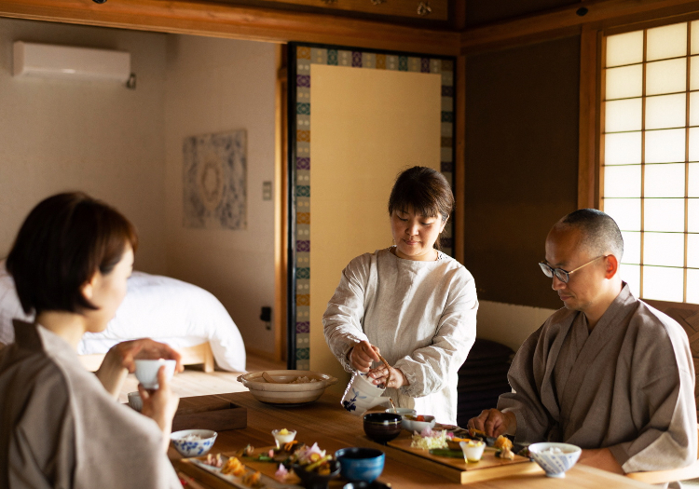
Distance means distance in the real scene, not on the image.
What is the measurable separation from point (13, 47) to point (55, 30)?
43cm

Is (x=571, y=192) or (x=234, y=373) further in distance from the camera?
(x=234, y=373)

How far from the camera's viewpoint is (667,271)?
3.89 metres

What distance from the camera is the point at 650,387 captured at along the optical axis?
192cm

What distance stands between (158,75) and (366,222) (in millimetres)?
4430

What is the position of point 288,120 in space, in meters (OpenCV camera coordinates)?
(-0.37, -0.75, 4.59)

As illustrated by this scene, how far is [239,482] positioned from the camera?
1536 mm

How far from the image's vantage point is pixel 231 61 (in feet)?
22.9

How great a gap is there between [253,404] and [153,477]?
107 cm

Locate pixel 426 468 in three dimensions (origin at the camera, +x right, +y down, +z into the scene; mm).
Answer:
(169, 493, 1672)

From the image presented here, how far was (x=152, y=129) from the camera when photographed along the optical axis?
8.31 m

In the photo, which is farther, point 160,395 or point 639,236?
point 639,236

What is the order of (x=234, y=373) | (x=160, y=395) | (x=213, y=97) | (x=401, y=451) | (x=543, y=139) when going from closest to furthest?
(x=160, y=395) < (x=401, y=451) < (x=543, y=139) < (x=234, y=373) < (x=213, y=97)

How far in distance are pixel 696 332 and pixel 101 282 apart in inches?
126

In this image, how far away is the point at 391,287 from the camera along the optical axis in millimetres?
2564

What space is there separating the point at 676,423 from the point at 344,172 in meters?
3.14

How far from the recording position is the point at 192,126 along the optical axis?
7.82 m

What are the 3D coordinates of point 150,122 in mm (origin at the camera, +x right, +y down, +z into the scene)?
(-2166, -1329, 8297)

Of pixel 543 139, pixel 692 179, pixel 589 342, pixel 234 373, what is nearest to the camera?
pixel 589 342

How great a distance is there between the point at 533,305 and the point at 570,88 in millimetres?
1278

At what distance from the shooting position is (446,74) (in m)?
5.02

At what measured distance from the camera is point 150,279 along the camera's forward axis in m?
5.92
